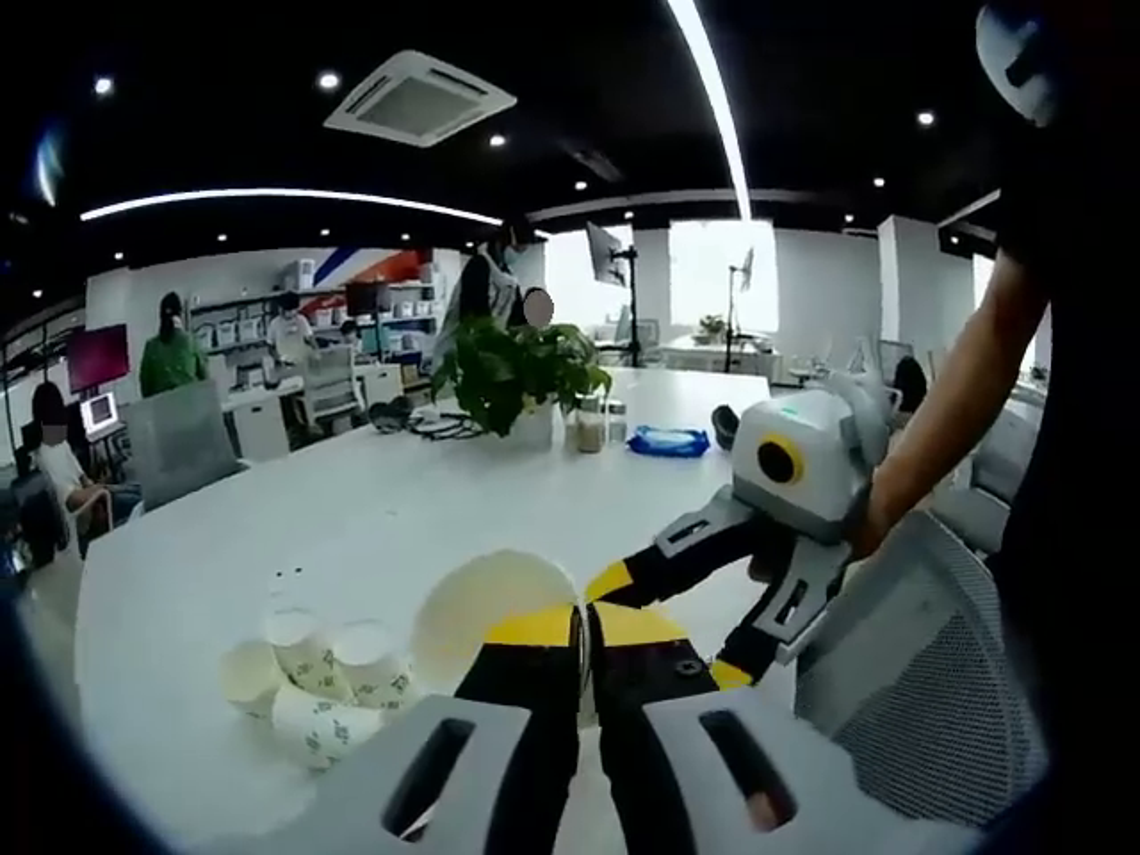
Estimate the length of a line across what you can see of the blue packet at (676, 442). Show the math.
Real size ≈ 17.2 cm
Opposite edges: (629, 439), (707, 445)
Size in pixels = √((707 - 629)² + (445 - 439)²) = 78 px
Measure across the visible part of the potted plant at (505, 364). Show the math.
Real size ≈ 29.9 cm
Opposite edges: (456, 337), (575, 403)
Size in pixels = √((575 - 456)² + (403 - 337)²) = 136 px
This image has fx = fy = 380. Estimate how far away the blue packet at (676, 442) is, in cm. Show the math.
Distance from the camera = focal length · real size / size in pixels = 380 · 17.2 / 78 = 83.8 cm
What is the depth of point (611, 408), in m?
0.877
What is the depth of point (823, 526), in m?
0.153
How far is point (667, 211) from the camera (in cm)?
510.5
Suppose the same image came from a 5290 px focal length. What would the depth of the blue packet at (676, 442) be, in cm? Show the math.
Distance from the camera = focal length · real size / size in pixels = 5290 · 17.2 / 78 = 1166.5 cm
